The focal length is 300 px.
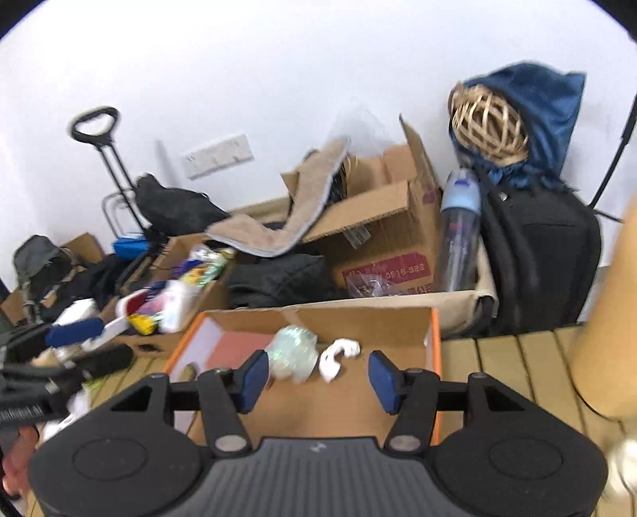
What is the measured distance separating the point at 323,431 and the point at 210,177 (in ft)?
2.809

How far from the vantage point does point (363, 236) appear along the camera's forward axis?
496 mm

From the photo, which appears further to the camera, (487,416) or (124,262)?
(124,262)

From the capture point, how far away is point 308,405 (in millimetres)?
331

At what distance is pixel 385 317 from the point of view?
13.27 inches

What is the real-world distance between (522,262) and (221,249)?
0.550 meters

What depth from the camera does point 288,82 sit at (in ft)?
2.127

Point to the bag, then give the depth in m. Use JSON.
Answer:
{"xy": [293, 352], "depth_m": 0.339}

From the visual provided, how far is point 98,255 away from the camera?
1169mm

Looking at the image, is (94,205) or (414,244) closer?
(414,244)

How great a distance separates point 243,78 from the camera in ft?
2.131

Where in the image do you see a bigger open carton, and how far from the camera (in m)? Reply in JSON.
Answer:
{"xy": [382, 247], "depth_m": 0.487}

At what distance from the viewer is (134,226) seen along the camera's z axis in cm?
104.4

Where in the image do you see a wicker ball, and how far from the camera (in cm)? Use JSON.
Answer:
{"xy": [490, 119], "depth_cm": 49.0}

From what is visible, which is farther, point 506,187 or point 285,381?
point 506,187

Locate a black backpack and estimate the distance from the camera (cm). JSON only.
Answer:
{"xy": [542, 255], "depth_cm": 42.7}

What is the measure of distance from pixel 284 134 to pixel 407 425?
84.2 cm

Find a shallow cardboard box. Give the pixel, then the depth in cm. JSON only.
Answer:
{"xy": [435, 350], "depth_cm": 26.6}

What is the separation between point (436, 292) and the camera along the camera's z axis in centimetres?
43.1

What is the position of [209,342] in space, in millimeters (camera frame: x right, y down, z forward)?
(-163, 81, 411)

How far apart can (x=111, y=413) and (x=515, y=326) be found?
404 mm

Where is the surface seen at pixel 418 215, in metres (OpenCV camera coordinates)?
(0.157, -0.115, 0.447)

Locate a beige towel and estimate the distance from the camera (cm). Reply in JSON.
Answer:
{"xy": [281, 241], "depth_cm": 45.4}
